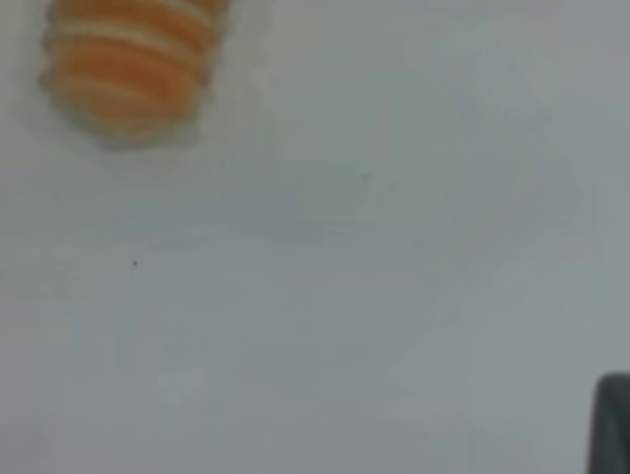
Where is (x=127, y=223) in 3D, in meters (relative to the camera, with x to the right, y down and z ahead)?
(-0.066, -0.005, 0.443)

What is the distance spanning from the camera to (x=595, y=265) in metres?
0.447

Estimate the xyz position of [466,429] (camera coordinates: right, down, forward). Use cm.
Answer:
(5.0, 6.3, 42.3)

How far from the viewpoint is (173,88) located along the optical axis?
42.9cm

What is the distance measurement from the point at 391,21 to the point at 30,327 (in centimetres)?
17.7

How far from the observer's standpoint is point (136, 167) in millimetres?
451

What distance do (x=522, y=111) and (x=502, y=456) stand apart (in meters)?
0.129

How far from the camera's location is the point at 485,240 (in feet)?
1.472

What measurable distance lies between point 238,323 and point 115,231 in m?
0.054

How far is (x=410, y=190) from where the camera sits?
454mm

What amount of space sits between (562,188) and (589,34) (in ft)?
0.219

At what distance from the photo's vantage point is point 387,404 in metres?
0.424

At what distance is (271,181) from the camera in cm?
45.2

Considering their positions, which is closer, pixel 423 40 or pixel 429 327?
pixel 429 327

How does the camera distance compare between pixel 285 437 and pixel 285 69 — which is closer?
pixel 285 437

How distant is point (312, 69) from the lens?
47.0cm

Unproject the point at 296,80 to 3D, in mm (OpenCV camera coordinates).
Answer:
(-7, -59, 468)

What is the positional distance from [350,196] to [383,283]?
0.114ft

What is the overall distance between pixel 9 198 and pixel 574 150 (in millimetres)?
204

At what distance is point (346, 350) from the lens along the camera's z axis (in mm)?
430
